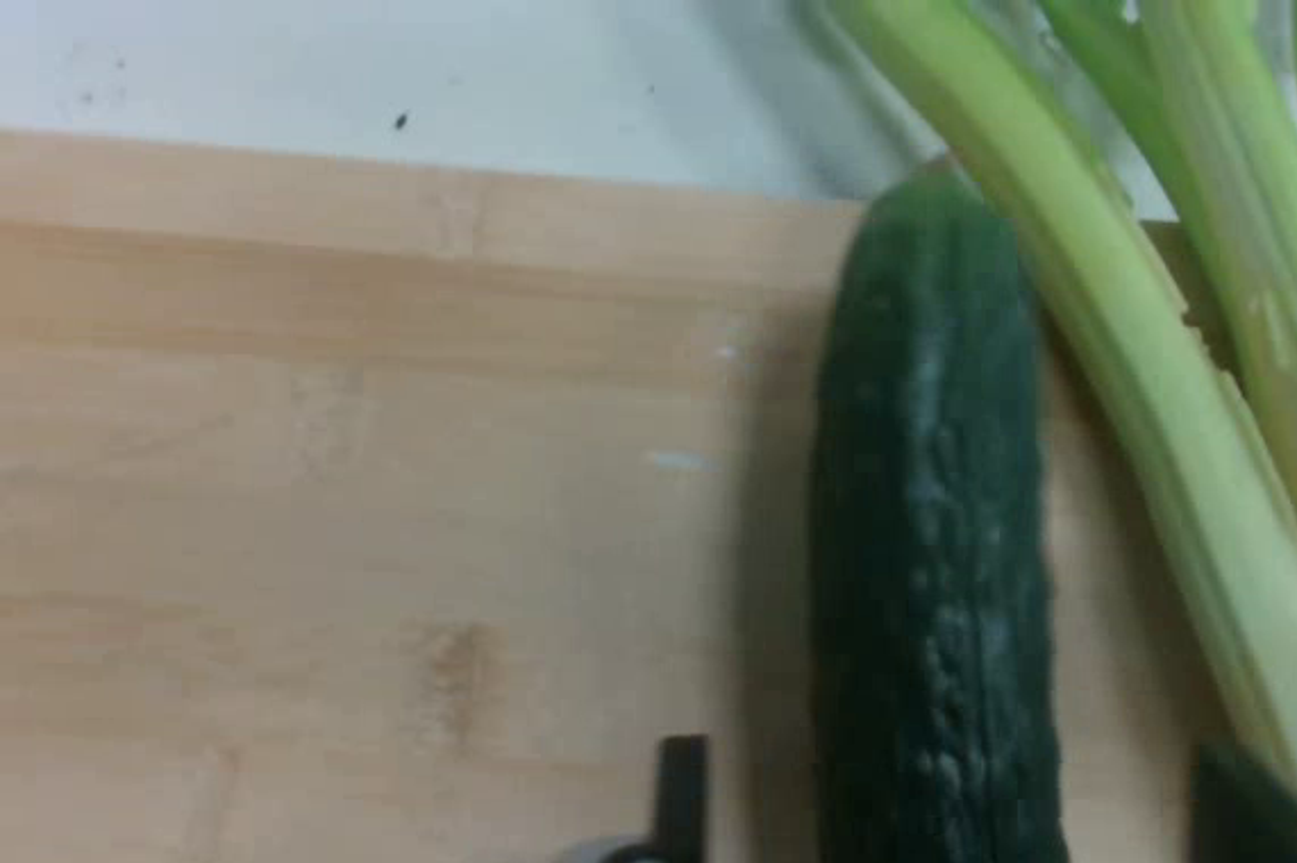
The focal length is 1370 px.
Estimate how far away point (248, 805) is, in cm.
22.7
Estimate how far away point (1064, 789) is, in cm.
23.5
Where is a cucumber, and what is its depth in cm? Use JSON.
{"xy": [946, 861], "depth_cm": 18.5}
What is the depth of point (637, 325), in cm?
25.8
